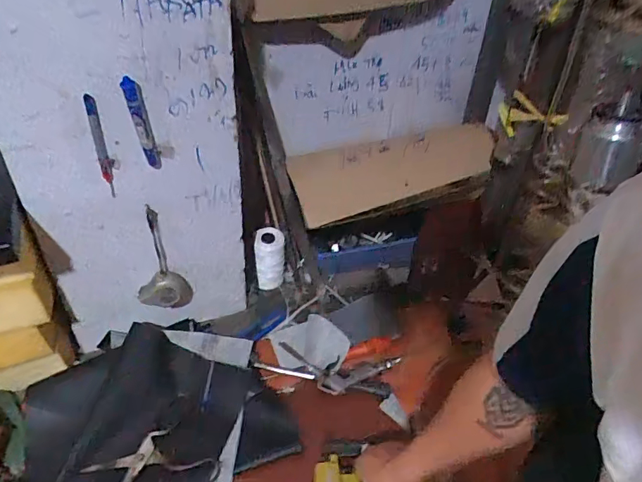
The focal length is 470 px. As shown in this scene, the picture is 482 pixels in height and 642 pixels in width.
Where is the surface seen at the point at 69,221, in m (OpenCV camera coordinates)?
(-0.382, -0.029, 0.717)

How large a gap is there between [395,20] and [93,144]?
564 mm

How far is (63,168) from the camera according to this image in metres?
0.661

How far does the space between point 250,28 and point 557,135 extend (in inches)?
21.69

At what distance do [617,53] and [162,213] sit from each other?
2.475 feet

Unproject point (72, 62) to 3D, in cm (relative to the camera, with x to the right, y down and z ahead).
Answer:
(-31.3, -22.4, 59.4)

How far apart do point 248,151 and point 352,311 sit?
38.6 centimetres

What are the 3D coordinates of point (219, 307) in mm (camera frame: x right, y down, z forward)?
(-202, 132, 936)

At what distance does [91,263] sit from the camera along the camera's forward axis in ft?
2.537

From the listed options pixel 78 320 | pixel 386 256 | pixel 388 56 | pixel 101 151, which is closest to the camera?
pixel 101 151

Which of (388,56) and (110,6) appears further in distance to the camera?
(388,56)

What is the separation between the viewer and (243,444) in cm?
75.0

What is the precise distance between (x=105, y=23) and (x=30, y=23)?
3.17 inches

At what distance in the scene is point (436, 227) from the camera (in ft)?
3.276

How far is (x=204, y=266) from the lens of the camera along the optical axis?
877 millimetres

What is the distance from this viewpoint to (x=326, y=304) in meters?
1.002

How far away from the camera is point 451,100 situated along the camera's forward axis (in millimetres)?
1081

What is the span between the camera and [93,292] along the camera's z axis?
0.808 metres

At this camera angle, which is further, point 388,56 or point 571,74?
point 388,56

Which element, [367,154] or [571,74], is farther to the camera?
[367,154]

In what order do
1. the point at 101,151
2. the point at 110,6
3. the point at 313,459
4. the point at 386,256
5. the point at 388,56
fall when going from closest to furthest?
the point at 110,6 < the point at 101,151 < the point at 313,459 < the point at 388,56 < the point at 386,256

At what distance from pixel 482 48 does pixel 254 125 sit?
52.5 centimetres

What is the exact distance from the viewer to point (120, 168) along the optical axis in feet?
2.292
